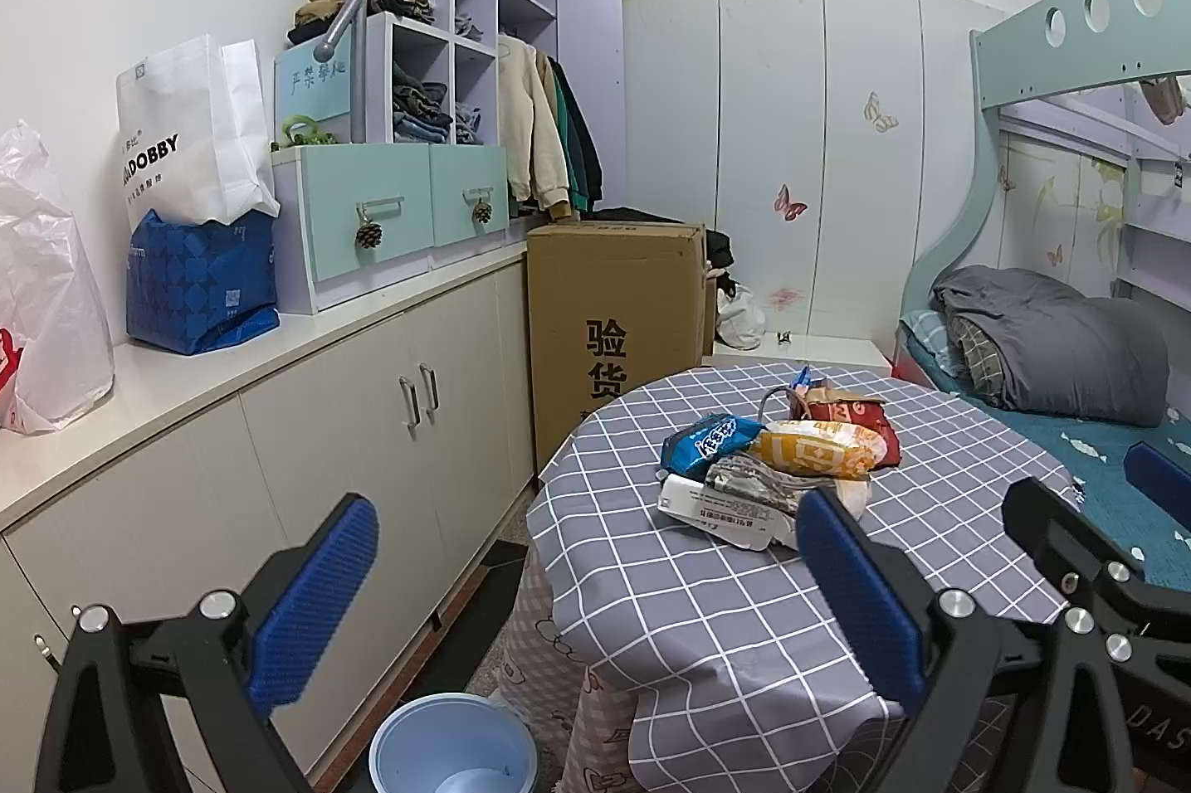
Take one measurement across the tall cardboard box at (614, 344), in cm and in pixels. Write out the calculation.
Real size ≈ 45.9 cm
Edge pixels: (531, 347), (702, 341)
Size in the image = √((702 − 531)² + (347 − 341)²) = 171 px
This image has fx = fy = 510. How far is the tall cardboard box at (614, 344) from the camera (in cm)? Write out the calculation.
Distance = focal length × real size ÷ size in the image = 510 × 45.9 ÷ 171 = 136.9 cm
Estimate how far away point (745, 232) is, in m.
1.792
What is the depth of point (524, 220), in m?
1.531
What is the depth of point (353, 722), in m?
0.735
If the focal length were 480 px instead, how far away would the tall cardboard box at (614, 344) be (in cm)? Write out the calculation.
Distance = focal length × real size ÷ size in the image = 480 × 45.9 ÷ 171 = 128.8 cm
